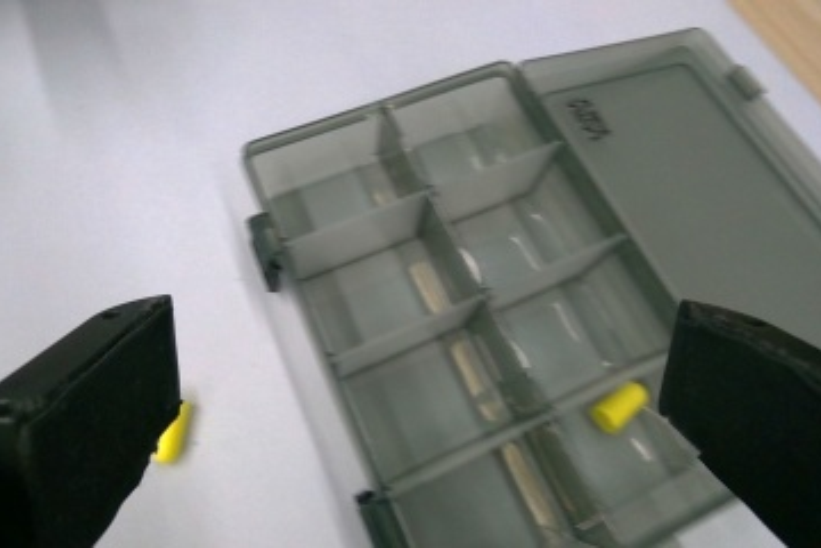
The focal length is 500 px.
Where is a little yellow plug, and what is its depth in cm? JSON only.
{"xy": [616, 409], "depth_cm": 20.2}
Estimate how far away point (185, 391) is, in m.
0.211
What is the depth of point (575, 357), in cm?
21.9
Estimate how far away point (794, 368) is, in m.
0.064
